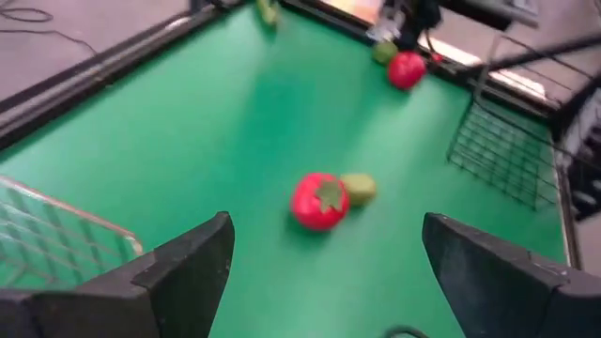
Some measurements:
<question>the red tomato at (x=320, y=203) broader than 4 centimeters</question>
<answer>yes</answer>
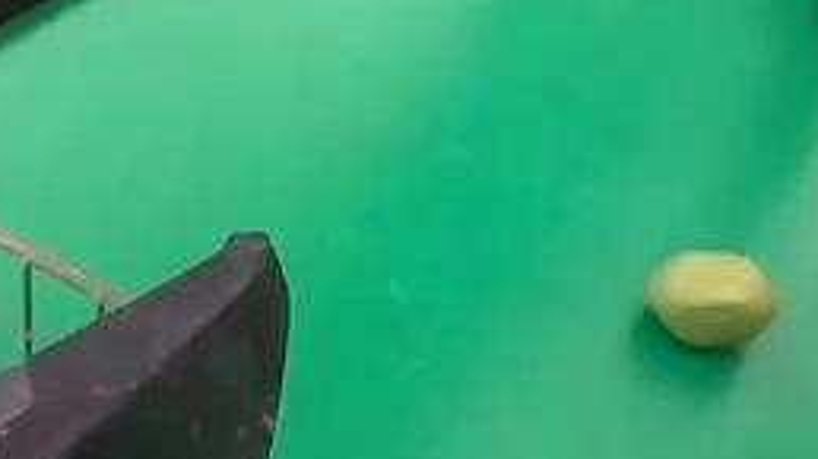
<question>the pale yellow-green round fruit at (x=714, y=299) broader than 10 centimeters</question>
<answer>no</answer>
